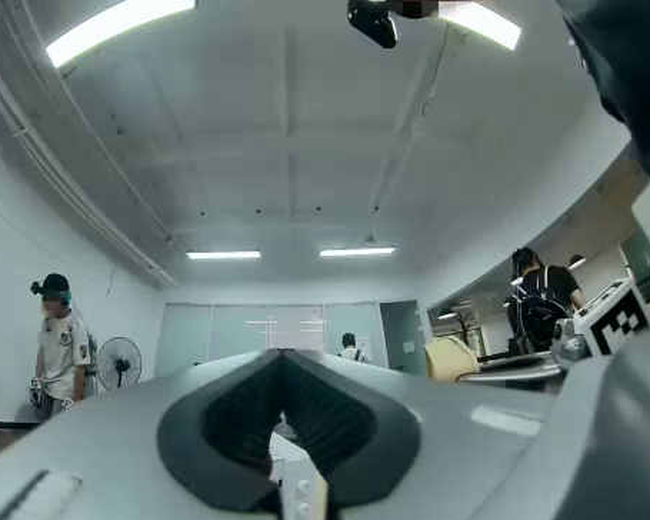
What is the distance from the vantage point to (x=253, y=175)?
10.497 ft

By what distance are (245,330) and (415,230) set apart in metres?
4.477

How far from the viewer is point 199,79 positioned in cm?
174.4

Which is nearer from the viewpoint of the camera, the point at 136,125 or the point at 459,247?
the point at 136,125

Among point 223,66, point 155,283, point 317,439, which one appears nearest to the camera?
point 317,439

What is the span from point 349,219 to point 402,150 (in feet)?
5.663

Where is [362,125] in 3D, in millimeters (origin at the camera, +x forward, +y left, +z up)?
(2726, -572, 1879)

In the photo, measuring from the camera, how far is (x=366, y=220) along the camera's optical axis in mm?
4513

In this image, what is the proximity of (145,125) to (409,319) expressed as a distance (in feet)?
20.555

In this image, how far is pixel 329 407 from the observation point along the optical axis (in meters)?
0.076

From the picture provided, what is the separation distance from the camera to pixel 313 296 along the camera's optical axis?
184.11 inches

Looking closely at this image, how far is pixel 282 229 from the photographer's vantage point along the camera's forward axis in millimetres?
4358

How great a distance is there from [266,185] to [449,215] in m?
3.791

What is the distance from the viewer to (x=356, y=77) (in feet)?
7.021

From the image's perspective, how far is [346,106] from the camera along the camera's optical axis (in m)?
2.461

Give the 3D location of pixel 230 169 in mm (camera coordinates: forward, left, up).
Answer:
(3014, 1466, 1452)

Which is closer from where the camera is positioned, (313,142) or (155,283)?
(313,142)

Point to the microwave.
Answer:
[296,496]
